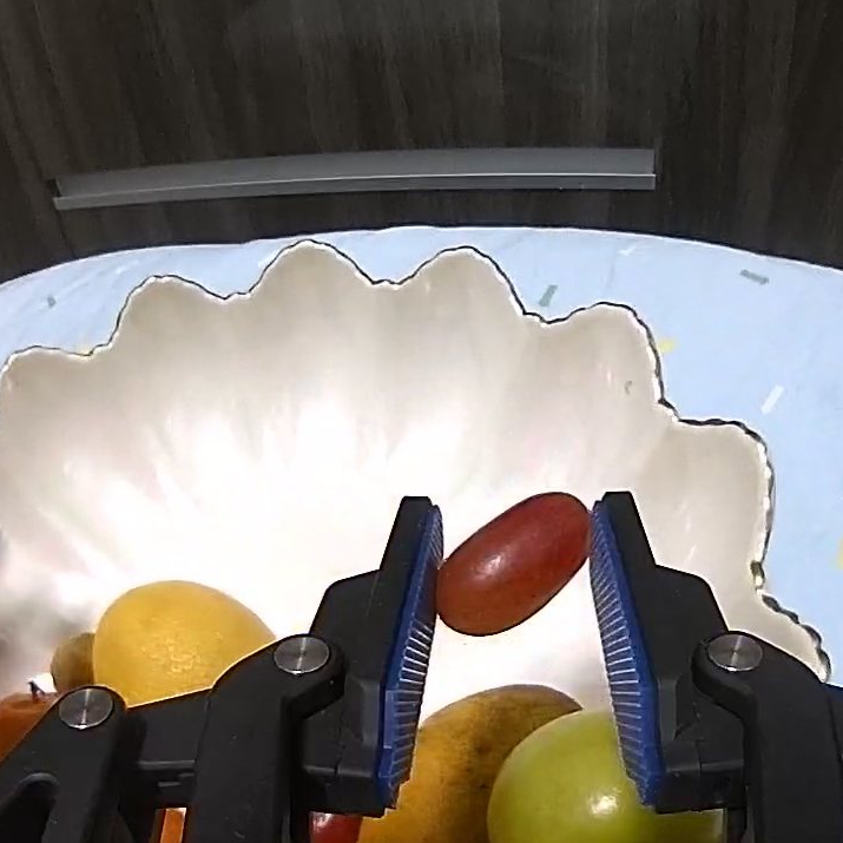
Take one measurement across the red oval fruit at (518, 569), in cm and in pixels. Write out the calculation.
True size ≈ 1.6 cm
Edges: (483, 525), (546, 604)
Apparent size = sqrt((546 - 483)^2 + (604 - 525)^2) = 101 px
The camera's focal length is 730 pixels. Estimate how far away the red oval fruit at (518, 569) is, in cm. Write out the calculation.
Depth = focal length * true size / apparent size = 730 * 1.6 / 101 = 11.6 cm
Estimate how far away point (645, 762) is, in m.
0.067
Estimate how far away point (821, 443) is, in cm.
25.1
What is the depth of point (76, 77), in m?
0.535
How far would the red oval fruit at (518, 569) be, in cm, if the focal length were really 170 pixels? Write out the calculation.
Depth = focal length * true size / apparent size = 170 * 1.6 / 101 = 2.7 cm
